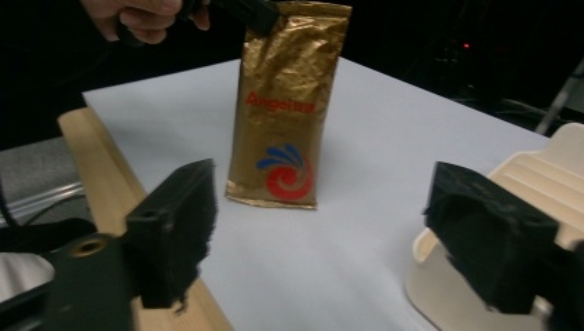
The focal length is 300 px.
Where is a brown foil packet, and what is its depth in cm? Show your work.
Position in the image: (291, 58)
Endpoints: (239, 94), (326, 110)
Size in pixels = sqrt((326 - 239)^2 + (110 - 94)^2) = 88 px
Actual size ≈ 8.1 cm
Distance from the camera = focal length * actual size / size in pixels = 300 * 8.1 / 88 = 27.6 cm
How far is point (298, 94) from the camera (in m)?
0.271
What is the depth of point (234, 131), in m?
0.294
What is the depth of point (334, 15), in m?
0.257
